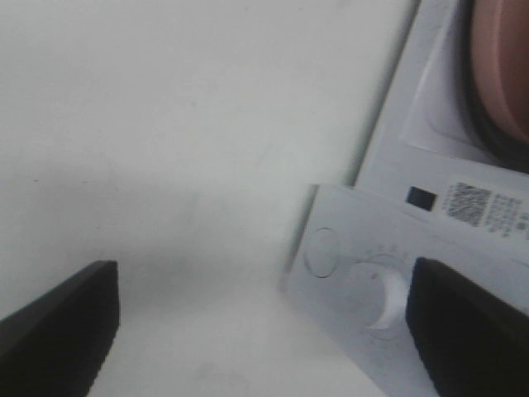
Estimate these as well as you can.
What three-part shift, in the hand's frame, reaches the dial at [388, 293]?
right 0.072 m; down 0.069 m; forward 0.094 m

